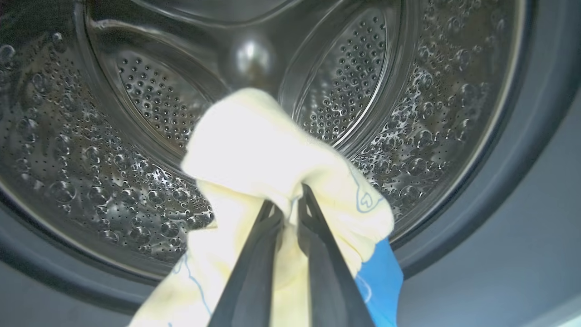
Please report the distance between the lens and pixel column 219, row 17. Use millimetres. 304 millimetres.
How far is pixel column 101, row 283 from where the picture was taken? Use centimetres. 16.2 centimetres.
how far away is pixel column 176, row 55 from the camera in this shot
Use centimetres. 33.2 centimetres.
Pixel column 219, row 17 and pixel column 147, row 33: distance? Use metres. 0.110 metres.
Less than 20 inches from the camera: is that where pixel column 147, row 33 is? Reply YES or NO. YES.
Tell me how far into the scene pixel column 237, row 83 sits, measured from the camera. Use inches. 14.1 inches.
